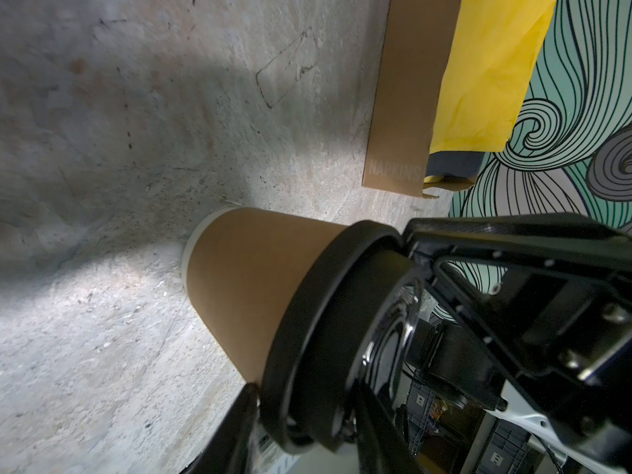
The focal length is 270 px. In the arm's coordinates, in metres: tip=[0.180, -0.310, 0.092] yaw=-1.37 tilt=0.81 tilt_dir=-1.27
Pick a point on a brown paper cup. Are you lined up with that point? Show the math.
Brown paper cup: pixel (252, 251)
Spot straight below the gripper: (298, 397)
Error right in the picture: about 0.011 m (as if seen from straight overhead; perspective puts the point's pixel left of the landing spot)
Error up in the picture: about 0.038 m
Picture right, in the arm's axes = (cos(yaw), sin(yaw)) = (cos(-1.37), sin(-1.37)) = (0.199, -0.980)
Picture up, in the arm's axes = (-sin(yaw), cos(yaw)) = (0.980, 0.199)
Move = error right * picture right + error up * picture up = 0.011 * (0.199, -0.980) + 0.038 * (0.980, 0.199) = (0.039, -0.003) m
Target = tip + move = (0.180, -0.310) + (0.039, -0.003) = (0.219, -0.313) m
Distance to move = sqrt(0.039^2 + (-0.003)^2) = 0.039 m
Lined up (within 0.02 m)? 0.039 >= 0.02, so no
